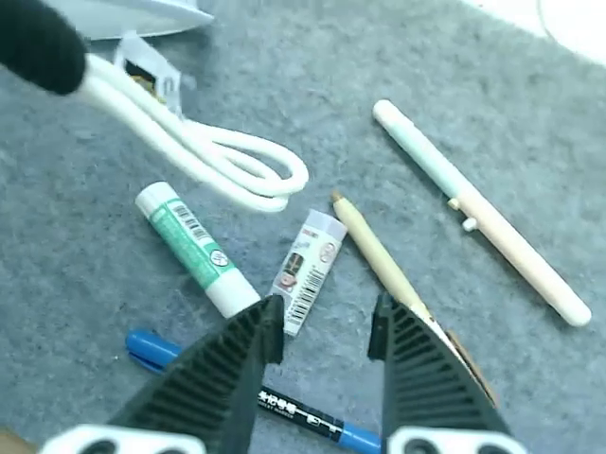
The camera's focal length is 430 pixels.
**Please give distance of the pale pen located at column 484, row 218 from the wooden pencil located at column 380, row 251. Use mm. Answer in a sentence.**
The real-world distance between the pale pen located at column 484, row 218 and the wooden pencil located at column 380, row 251 is approximately 52mm.

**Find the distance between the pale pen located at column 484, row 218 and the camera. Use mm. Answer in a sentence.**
Looking through the camera, the pale pen located at column 484, row 218 is about 206mm away.

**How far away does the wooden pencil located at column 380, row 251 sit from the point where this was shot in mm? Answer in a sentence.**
From the viewpoint of this photo, the wooden pencil located at column 380, row 251 is 210mm away.

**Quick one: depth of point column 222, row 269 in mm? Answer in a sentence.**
Point column 222, row 269 has a depth from the camera of 207mm.

